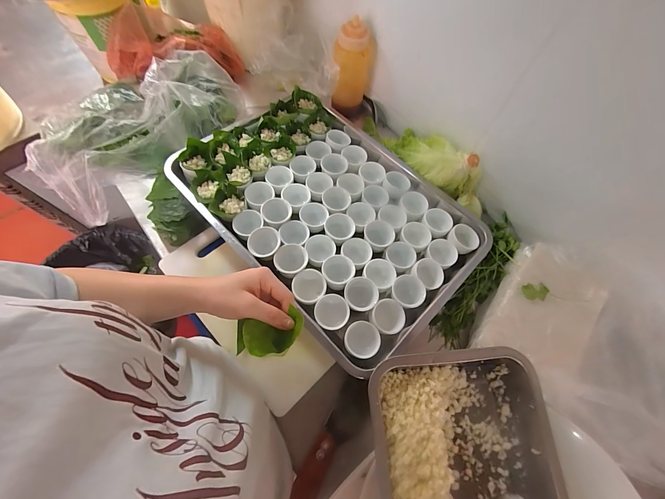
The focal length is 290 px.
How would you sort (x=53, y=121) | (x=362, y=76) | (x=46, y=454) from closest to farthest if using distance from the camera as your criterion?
1. (x=46, y=454)
2. (x=53, y=121)
3. (x=362, y=76)

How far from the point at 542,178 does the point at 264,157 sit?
0.505 metres

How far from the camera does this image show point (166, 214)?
0.492 m

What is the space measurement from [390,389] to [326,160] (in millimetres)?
407

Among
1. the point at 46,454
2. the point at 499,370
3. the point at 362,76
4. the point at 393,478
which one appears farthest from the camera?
the point at 362,76

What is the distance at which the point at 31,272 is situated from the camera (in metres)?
0.289

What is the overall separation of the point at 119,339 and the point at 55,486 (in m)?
0.093

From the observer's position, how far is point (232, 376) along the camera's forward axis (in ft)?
1.157

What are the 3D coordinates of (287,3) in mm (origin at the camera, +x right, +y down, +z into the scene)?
(-94, -509, 605)

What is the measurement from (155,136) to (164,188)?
0.109 meters

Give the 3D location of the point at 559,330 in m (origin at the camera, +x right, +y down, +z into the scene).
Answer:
(0.331, 0.118, 0.427)

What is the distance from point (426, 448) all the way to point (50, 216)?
108.9 cm

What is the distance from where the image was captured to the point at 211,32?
0.622 metres

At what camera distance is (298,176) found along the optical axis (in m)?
0.539

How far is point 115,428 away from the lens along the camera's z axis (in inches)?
7.37

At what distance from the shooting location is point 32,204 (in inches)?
30.82

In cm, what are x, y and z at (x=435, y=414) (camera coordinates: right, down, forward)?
(11.9, 19.0, 33.7)

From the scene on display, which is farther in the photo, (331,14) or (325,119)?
(331,14)

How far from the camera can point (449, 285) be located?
44.1 centimetres

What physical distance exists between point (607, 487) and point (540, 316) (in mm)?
206

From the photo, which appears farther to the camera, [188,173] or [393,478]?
[188,173]

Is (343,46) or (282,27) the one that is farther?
(282,27)

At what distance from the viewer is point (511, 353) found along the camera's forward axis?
0.355 metres
